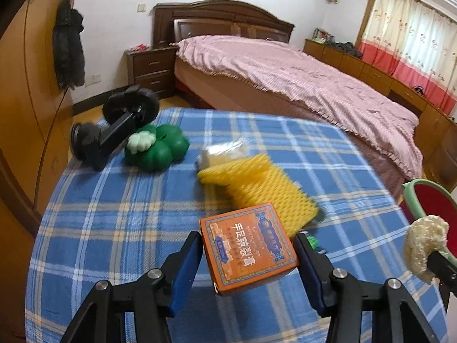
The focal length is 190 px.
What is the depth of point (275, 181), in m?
0.21
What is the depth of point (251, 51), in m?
1.48
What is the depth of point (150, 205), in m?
0.20
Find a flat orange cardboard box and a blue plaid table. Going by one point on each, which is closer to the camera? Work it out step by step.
Flat orange cardboard box: pixel (247, 250), depth ≈ 10.0 cm
Blue plaid table: pixel (125, 214), depth ≈ 18.5 cm
Comparison: 10.0 < 18.5
Closer to the camera: flat orange cardboard box
